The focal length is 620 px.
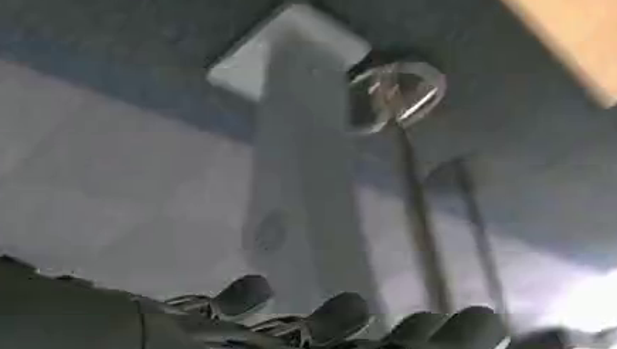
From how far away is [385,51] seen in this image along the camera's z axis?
1.669m

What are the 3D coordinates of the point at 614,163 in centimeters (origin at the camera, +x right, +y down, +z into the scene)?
(129.2, -4.5, 254.4)

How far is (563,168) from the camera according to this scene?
2.495m

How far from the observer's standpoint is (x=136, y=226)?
2.358m

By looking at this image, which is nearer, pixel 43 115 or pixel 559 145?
pixel 43 115

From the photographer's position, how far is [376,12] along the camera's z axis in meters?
1.523

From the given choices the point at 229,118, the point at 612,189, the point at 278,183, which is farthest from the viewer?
the point at 612,189

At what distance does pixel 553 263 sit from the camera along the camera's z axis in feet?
11.877

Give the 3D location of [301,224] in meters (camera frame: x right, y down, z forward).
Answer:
(-0.014, 0.102, 1.245)

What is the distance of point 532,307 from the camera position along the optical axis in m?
4.428

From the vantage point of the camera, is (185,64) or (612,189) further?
(612,189)

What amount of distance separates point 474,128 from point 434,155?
186mm

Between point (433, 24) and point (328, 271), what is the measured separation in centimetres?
75.5

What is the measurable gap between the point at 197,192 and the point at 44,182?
19.77 inches

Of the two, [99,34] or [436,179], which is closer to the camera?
[99,34]

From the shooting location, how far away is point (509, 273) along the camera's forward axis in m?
3.645

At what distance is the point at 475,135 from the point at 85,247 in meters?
1.559

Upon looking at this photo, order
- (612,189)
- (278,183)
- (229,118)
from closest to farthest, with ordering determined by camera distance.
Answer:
(278,183) < (229,118) < (612,189)

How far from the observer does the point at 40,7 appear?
135.2 cm

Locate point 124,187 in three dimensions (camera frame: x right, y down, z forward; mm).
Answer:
(-623, 46, 2093)

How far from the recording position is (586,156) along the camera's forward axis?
2445mm

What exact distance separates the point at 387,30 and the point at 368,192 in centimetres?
92.7

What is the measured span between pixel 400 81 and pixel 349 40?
27.6cm
